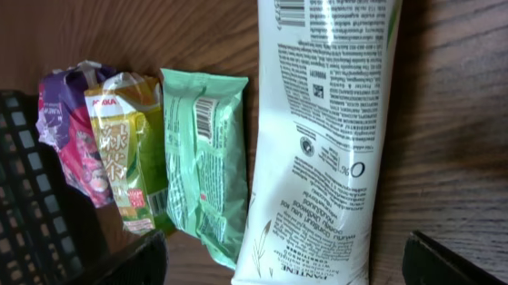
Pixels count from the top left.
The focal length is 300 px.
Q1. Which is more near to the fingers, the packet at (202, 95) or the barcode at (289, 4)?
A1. The closer one is the barcode.

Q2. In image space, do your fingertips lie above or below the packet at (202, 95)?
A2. In the picture, the fingertips are below the packet at (202, 95).

